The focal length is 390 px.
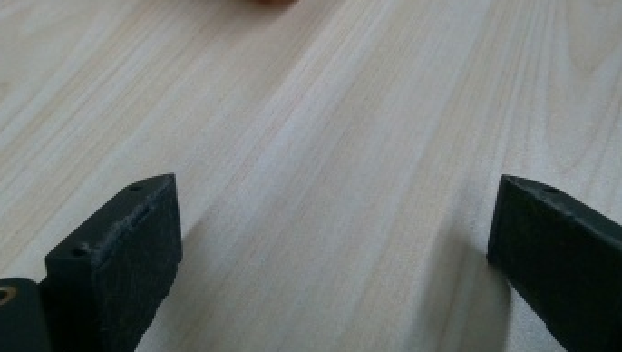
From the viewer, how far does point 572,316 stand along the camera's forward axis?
0.225ft

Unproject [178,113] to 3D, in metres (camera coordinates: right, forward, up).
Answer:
(-0.042, 0.122, 0.020)

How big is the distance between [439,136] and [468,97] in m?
0.020

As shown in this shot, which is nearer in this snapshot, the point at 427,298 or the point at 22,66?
the point at 427,298

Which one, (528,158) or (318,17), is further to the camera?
(318,17)

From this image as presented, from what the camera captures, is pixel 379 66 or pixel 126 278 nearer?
pixel 126 278

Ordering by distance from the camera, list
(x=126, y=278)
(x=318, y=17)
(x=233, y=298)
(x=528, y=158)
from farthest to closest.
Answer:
(x=318, y=17) → (x=528, y=158) → (x=233, y=298) → (x=126, y=278)

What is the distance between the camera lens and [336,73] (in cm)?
13.1

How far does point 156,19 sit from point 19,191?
7.5 centimetres

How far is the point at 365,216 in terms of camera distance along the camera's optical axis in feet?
0.355

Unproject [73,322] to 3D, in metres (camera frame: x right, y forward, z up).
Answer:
(-0.037, 0.060, -0.023)

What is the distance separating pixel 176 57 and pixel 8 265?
79mm

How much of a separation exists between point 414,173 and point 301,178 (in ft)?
0.107

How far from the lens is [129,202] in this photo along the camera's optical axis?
7.4 cm

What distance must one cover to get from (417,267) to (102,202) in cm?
8.7

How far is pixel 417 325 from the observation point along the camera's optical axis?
0.096 metres

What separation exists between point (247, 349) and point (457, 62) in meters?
0.111

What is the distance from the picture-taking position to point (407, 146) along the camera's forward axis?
0.119 meters

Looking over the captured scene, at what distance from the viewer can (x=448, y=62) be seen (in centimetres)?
13.5

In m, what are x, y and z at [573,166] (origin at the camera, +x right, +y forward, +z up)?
(0.078, 0.118, 0.003)

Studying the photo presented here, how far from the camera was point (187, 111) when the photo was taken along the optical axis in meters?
0.123

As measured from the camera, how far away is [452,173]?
0.378 ft

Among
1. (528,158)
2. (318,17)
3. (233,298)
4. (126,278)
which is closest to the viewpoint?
(126,278)
